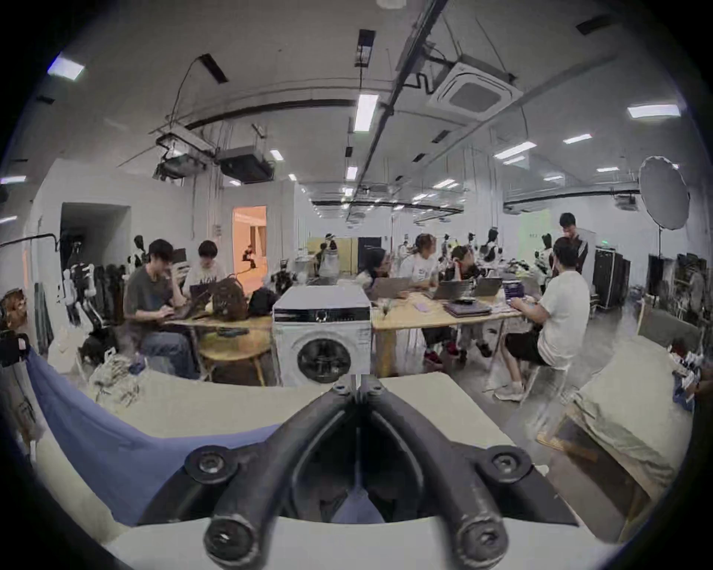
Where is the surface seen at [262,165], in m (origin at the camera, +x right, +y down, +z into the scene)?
(-2.454, -3.148, 4.614)

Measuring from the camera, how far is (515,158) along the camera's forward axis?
463.6 centimetres

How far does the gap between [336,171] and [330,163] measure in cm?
39.8

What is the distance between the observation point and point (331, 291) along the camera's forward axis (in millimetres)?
1545

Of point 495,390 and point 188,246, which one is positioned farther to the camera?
point 188,246

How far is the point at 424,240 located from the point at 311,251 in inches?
220.91

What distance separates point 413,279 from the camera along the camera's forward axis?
6.863 feet

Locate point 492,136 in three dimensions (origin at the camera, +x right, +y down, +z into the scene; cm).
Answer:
(424.2, -464.2, 459.8)

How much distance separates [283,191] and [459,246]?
17.252 feet

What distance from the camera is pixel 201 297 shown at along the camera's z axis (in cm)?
124.3

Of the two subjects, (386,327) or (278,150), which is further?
(278,150)

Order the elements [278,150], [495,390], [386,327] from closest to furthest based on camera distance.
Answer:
[386,327], [495,390], [278,150]

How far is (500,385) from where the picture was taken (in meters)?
1.529

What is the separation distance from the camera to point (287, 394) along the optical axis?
0.823 meters

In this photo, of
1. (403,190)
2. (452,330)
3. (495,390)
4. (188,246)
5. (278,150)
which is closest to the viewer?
(495,390)

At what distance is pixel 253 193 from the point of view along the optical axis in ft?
17.742

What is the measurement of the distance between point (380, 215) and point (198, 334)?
23.878 ft

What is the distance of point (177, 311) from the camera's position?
1218 mm

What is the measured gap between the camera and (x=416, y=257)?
2.100m

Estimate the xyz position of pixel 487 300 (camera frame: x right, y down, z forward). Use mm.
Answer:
(1182, 136, 1669)

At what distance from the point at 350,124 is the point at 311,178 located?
2.385m

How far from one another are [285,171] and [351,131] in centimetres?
280.1

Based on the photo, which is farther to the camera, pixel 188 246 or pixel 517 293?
pixel 188 246
